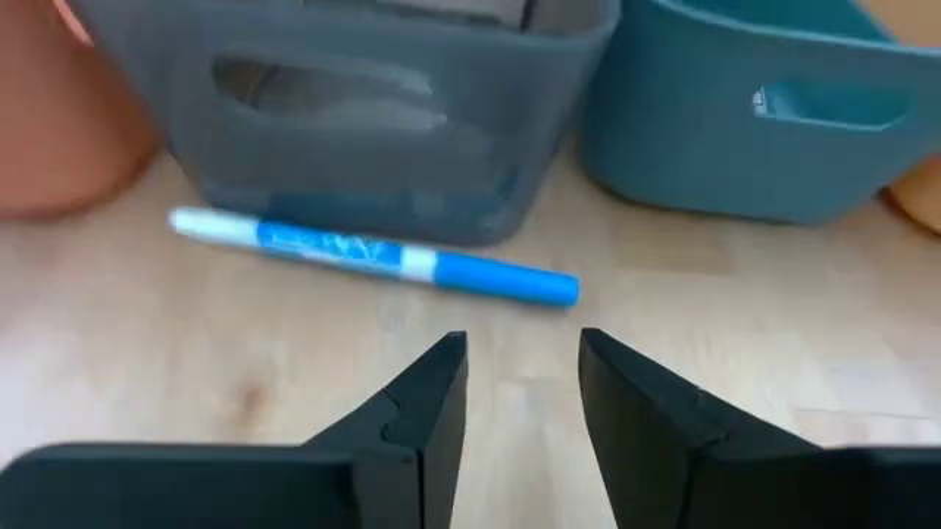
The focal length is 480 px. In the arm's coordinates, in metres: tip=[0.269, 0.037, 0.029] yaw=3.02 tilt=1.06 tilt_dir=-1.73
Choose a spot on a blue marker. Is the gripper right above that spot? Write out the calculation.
Blue marker: pixel (375, 253)
Going straight down, the gripper lands at: (495, 426)
Offset right in the image: about -0.042 m
Offset up in the image: about 0.054 m
Image right, in the arm's axes = (cos(yaw), sin(yaw)) = (cos(3.02), sin(3.02)) = (-0.993, 0.121)
Image up, in the arm's axes = (-sin(yaw), cos(yaw)) = (-0.121, -0.993)
Move = offset right * image right + offset up * image up = -0.042 * (-0.993, 0.121) + 0.054 * (-0.121, -0.993) = (0.035, -0.059) m
Target = tip + move = (0.269, 0.037) + (0.035, -0.059) = (0.304, -0.022) m
Length of the move = sqrt(0.035^2 + (-0.059)^2) = 0.069 m
Lined up (within 0.02 m)? 0.069 >= 0.02, so no
